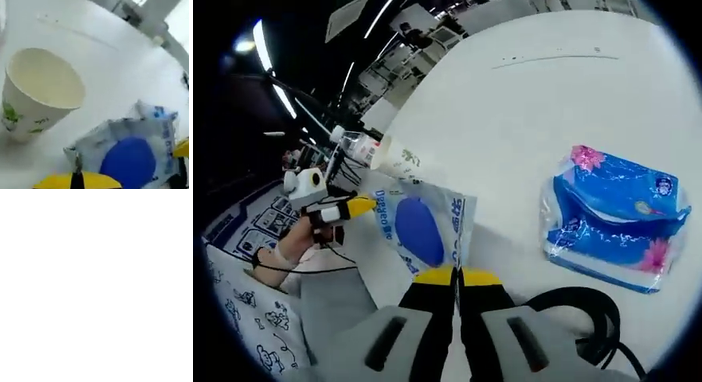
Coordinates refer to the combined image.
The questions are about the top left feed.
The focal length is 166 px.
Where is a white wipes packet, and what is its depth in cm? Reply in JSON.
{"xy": [134, 151], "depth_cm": 17.9}
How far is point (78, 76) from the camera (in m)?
0.155
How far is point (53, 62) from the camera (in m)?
0.159
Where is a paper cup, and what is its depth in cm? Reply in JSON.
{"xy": [39, 93], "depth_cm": 17.8}
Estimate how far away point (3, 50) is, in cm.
24.2
